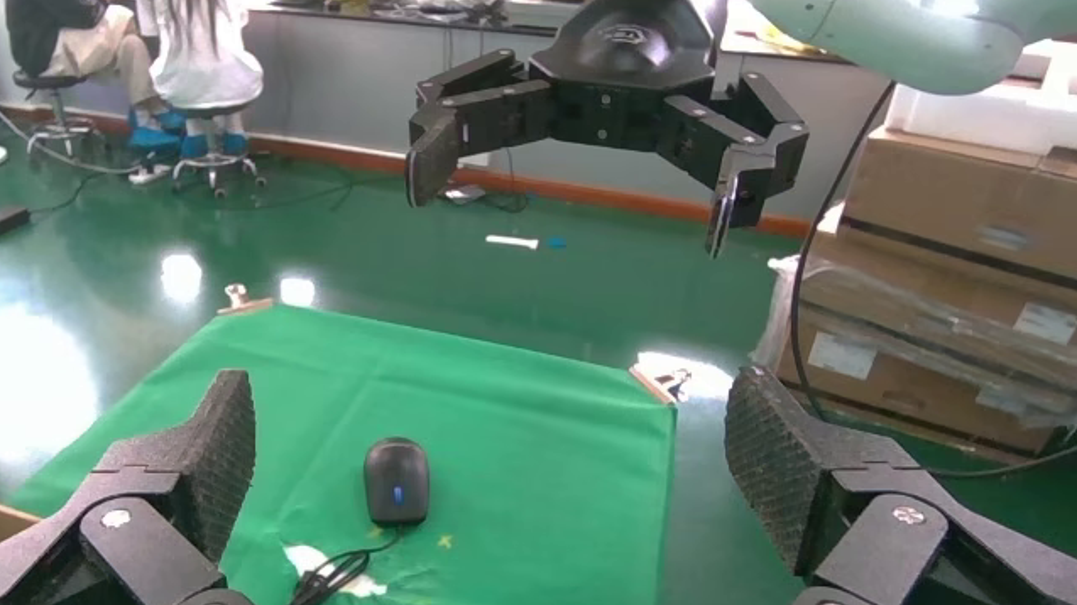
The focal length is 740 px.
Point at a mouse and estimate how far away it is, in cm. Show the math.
Position in the image: (394, 480)
Edge pixels: (397, 438), (397, 526)
Span in the image = 526 - 438 = 88 px
Actual span ≈ 8.1 cm
Depth = focal length * actual span / span in the image = 740 * 8.1 / 88 = 68.1 cm
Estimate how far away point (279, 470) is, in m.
0.73
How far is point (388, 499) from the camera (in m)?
0.67
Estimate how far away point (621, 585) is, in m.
0.64
